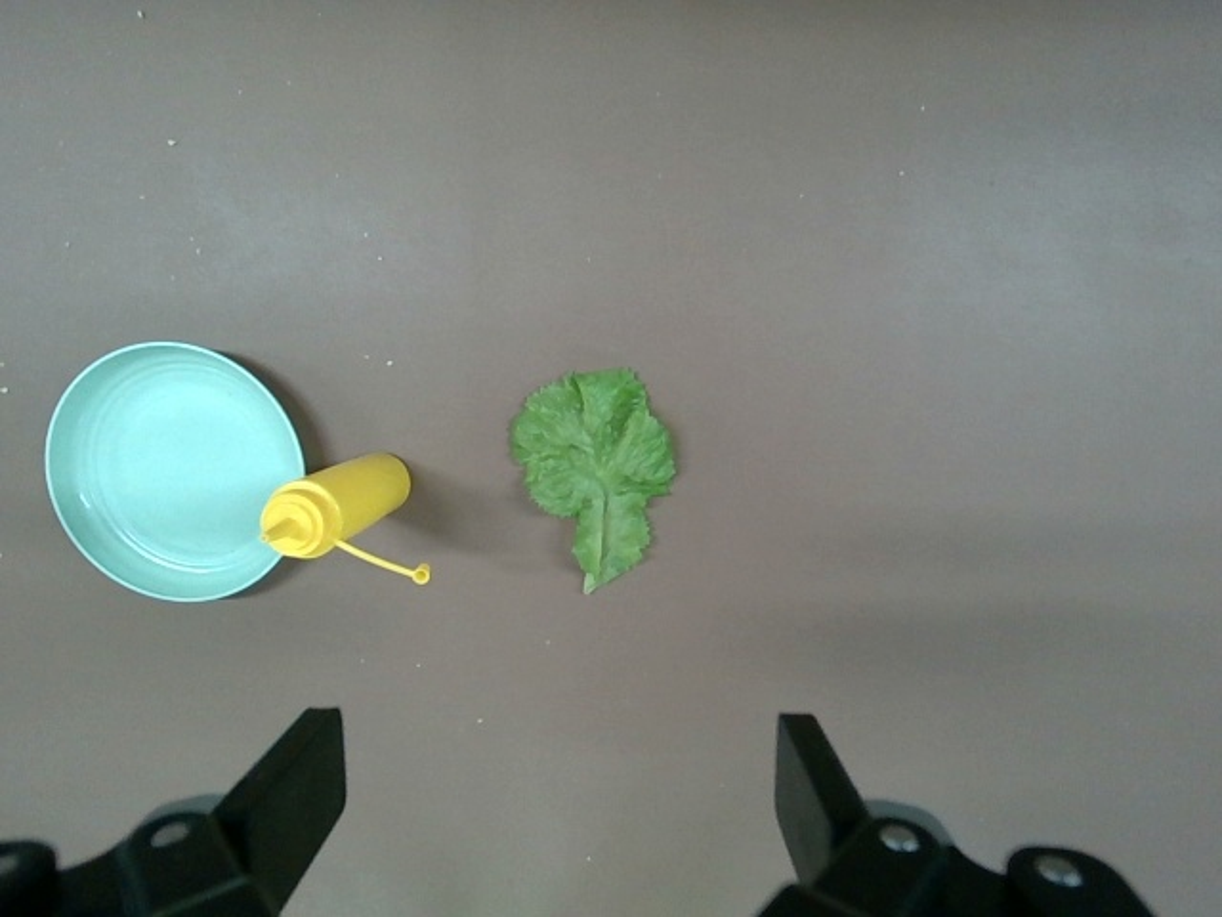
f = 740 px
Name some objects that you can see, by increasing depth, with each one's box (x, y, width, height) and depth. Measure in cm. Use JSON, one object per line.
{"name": "yellow squeeze bottle", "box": [260, 453, 170, 132], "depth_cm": 42.4}
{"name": "green lettuce leaf", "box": [510, 369, 166, 225], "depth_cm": 55.1}
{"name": "turquoise plate", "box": [46, 342, 258, 260], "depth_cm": 56.7}

